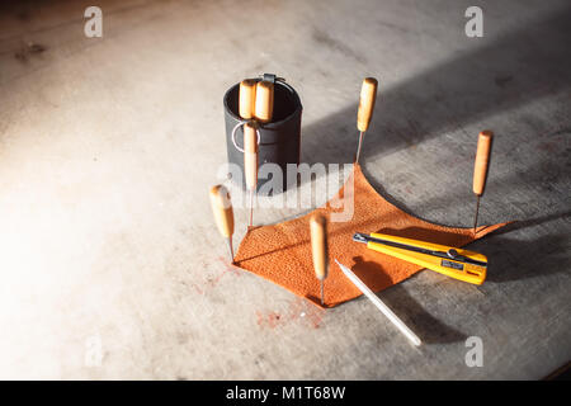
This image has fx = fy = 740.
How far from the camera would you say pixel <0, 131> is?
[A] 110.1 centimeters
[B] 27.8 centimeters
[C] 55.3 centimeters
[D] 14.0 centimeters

[A]

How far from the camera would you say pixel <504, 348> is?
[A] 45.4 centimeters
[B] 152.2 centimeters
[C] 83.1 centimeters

[C]

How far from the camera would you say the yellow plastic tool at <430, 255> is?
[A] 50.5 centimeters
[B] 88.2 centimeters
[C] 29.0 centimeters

[B]

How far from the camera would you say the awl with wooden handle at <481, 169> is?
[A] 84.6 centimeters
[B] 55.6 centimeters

[A]

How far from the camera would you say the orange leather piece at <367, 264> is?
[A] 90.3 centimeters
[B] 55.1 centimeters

[A]

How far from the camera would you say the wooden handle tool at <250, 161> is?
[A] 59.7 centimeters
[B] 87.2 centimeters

[B]

